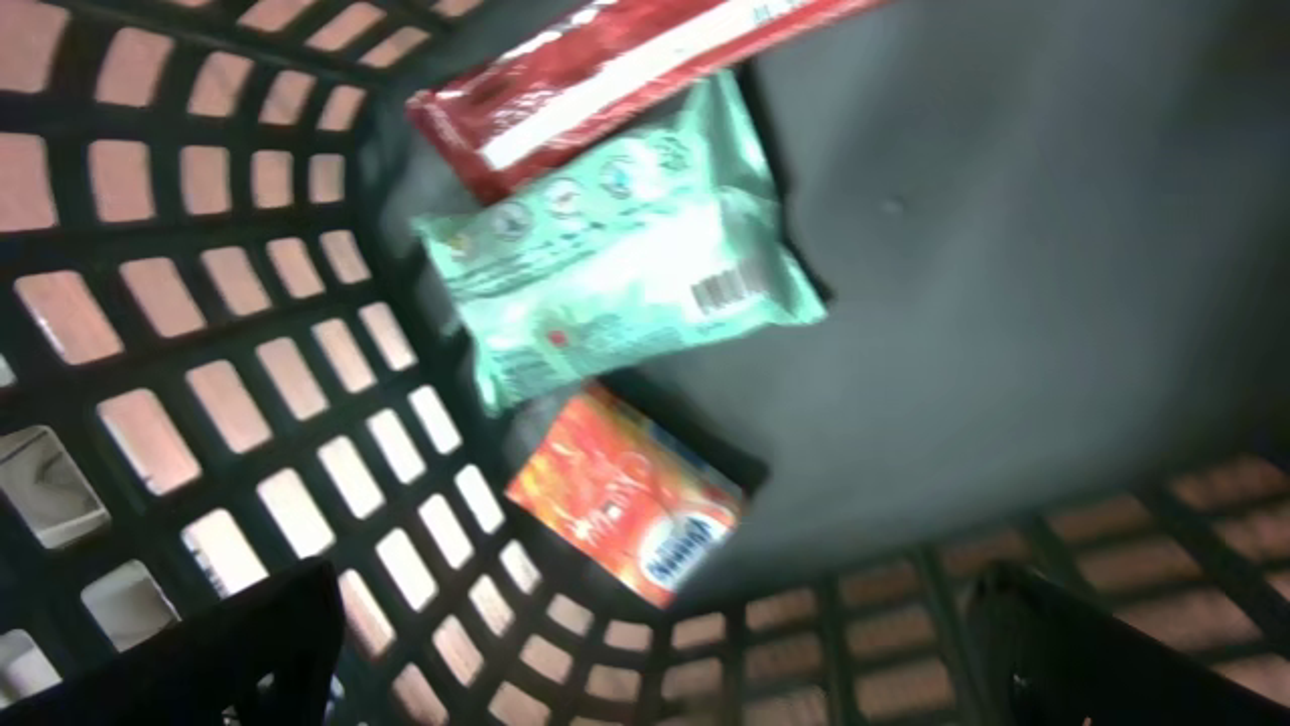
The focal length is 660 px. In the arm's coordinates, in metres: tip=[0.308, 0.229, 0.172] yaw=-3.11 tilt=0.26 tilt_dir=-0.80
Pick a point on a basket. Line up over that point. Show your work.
Basket: at (248, 432)
Spot straight below the gripper: (720, 349)
Error right in the picture ≈ -0.124 m
Error up in the picture ≈ -0.010 m
Picture right, in the arm's axes = (cos(yaw), sin(yaw)) = (cos(-3.11), sin(-3.11)) = (-1.000, -0.032)
Picture up, in the arm's axes = (-sin(yaw), cos(yaw)) = (0.032, -1.000)
Move = error right × picture right + error up × picture up = -0.124 × (-1.000, -0.032) + (-0.010) × (0.032, -1.000) = (0.124, 0.014) m
Goal = tip + move = (0.308, 0.229) + (0.124, 0.014) = (0.432, 0.243) m
Length of the move = √(0.124² + 0.014²) = 0.125 m
Lined up before the move (within 0.02 m)? 0.125 ≥ 0.02, so no
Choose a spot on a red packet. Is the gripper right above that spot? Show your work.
Red packet: at (615, 485)
Spot straight below the gripper: (720, 349)
Error right in the picture ≈ -0.032 m
Error up in the picture ≈ -0.045 m
Picture right, in the arm's axes = (cos(yaw), sin(yaw)) = (cos(-3.11), sin(-3.11)) = (-1.000, -0.032)
Picture up, in the arm's axes = (-sin(yaw), cos(yaw)) = (0.032, -1.000)
Move = error right × picture right + error up × picture up = -0.032 × (-1.000, -0.032) + (-0.045) × (0.032, -1.000) = (0.031, 0.046) m
Goal = tip + move = (0.308, 0.229) + (0.031, 0.046) = (0.339, 0.275) m
Length of the move = √(0.031² + 0.046²) = 0.055 m
Lined up (within 0.02 m)? 0.055 ≥ 0.02, so no
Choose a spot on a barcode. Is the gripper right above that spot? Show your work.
Barcode: at (732, 285)
Spot straight below the gripper: (720, 349)
Error right in the picture ≈ 0.005 m
Error up in the picture ≈ 0.028 m
Picture right, in the arm's axes = (cos(yaw), sin(yaw)) = (cos(-3.11), sin(-3.11)) = (-1.000, -0.032)
Picture up, in the arm's axes = (-sin(yaw), cos(yaw)) = (0.032, -1.000)
Move = error right × picture right + error up × picture up = 0.005 × (-1.000, -0.032) + 0.028 × (0.032, -1.000) = (-0.004, -0.028) m
Goal = tip + move = (0.308, 0.229) + (-0.004, -0.028) = (0.304, 0.201) m
Length of the move = √((-0.004)² + (-0.028)²) = 0.028 m
Lined up (within 0.02 m)? 0.028 ≥ 0.02, so no
